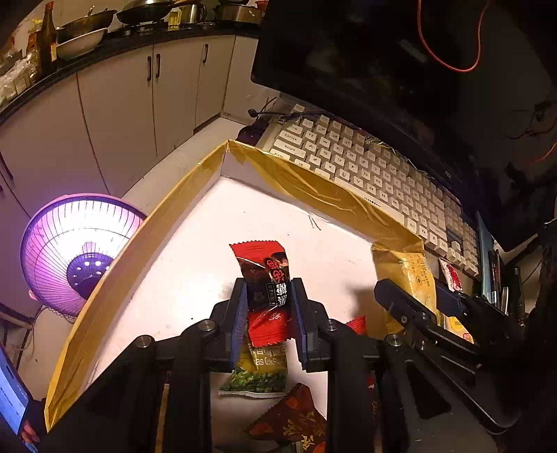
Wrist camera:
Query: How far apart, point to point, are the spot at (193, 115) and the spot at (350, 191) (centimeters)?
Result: 133
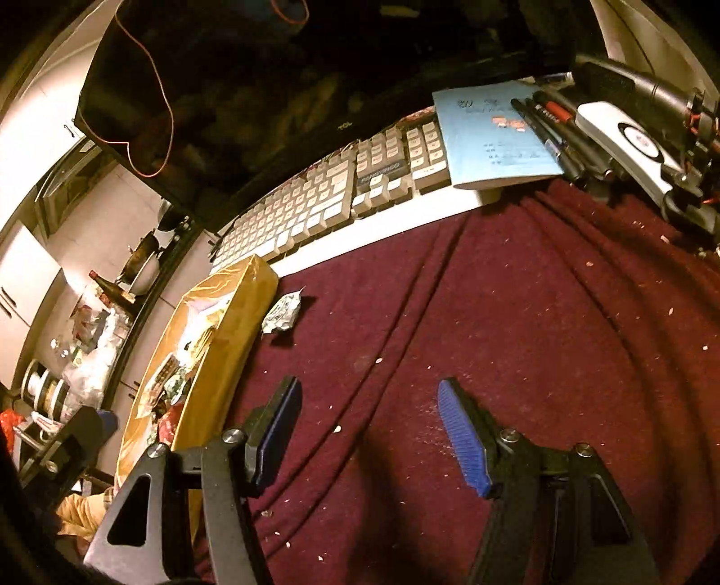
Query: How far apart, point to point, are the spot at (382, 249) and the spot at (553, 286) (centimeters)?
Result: 14
